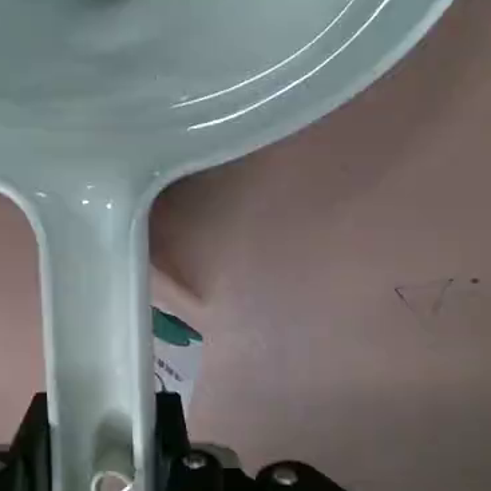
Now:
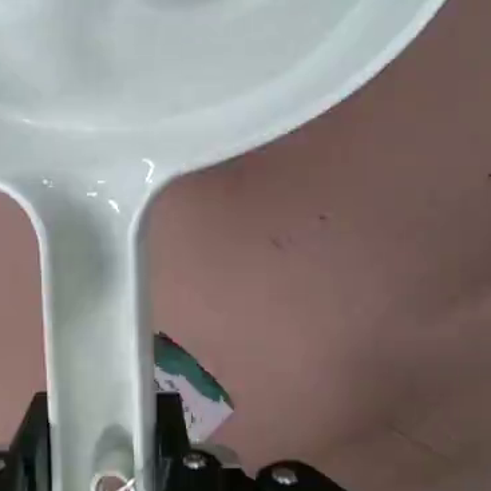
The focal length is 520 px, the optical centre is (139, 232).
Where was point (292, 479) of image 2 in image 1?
on the gripper
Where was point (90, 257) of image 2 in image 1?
moved
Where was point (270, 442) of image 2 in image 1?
hidden
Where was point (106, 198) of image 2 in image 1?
moved
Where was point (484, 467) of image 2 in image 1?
out of view
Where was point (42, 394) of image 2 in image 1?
on the gripper
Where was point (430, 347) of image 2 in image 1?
out of view
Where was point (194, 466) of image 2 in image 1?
on the gripper
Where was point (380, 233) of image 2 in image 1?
out of view
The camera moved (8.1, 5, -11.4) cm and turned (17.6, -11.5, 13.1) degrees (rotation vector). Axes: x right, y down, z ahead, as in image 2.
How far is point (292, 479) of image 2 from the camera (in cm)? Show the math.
Same point in image 1: it moves with the camera, so can't triangulate
Depth ≈ 9.9 cm
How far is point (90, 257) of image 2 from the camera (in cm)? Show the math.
Same point in image 1: it moved, so can't triangulate
Depth ≈ 14.4 cm
